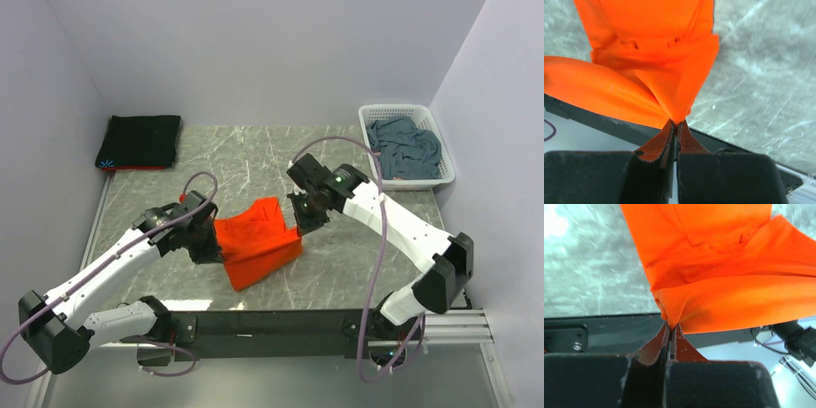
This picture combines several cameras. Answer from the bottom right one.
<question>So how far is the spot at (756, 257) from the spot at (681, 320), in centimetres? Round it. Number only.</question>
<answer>19</answer>
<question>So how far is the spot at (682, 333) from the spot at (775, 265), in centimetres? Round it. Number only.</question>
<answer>18</answer>
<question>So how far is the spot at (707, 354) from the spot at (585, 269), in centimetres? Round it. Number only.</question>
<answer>38</answer>
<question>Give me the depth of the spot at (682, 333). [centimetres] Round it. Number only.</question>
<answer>12</answer>
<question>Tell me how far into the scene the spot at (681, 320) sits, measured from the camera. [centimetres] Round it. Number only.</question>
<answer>15</answer>
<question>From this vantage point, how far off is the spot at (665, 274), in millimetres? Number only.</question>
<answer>245</answer>
